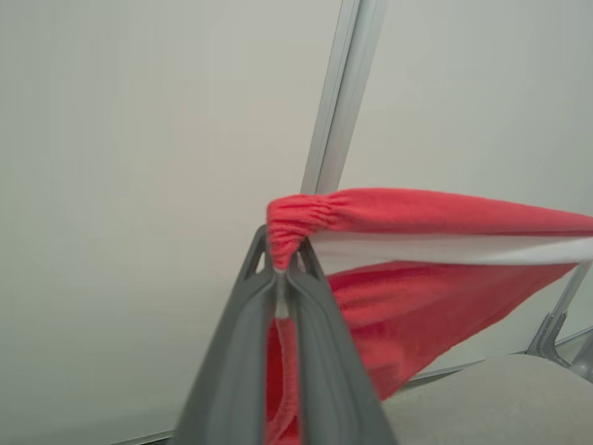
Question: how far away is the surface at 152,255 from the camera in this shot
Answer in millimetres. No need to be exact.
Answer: 420 millimetres

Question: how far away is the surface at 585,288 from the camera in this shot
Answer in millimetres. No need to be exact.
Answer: 926 millimetres

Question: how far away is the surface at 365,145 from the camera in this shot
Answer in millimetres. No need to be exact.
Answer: 480 millimetres

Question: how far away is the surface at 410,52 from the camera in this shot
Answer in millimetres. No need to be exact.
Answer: 445 millimetres

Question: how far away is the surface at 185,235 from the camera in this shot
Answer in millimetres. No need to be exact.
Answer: 427 millimetres

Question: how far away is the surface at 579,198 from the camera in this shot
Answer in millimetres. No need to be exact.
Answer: 758 millimetres

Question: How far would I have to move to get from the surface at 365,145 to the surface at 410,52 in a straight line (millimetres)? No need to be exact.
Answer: 151 millimetres

